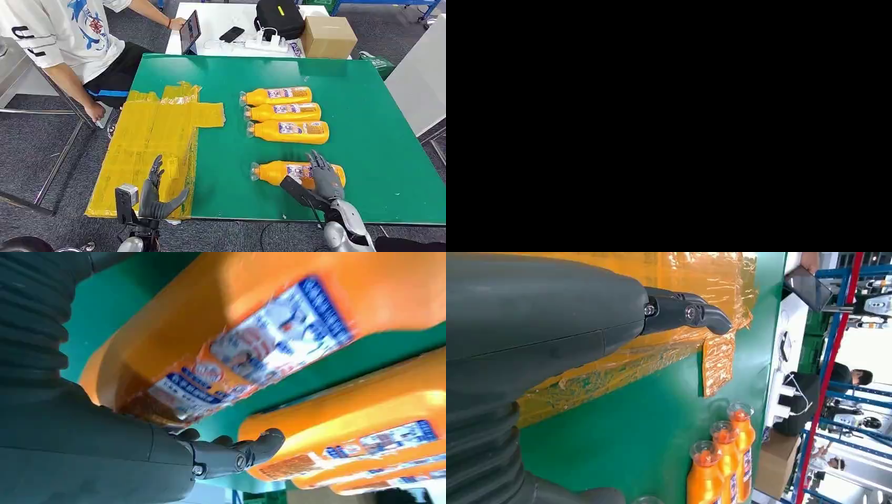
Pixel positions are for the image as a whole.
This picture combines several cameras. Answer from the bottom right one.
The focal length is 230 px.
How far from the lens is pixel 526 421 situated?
20.2 centimetres

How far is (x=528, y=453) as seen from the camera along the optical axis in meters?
0.209
